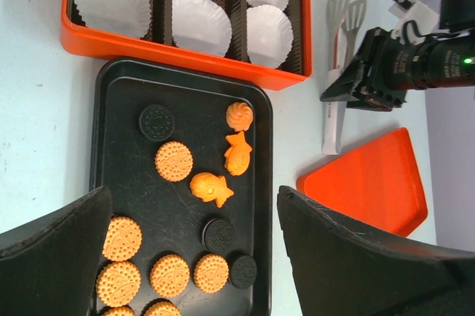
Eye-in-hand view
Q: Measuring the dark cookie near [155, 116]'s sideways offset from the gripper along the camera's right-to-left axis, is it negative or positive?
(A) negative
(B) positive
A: B
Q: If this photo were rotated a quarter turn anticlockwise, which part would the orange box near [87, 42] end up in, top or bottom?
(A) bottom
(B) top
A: A
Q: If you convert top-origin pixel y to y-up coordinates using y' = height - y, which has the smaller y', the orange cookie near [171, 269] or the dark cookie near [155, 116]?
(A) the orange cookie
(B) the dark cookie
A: A
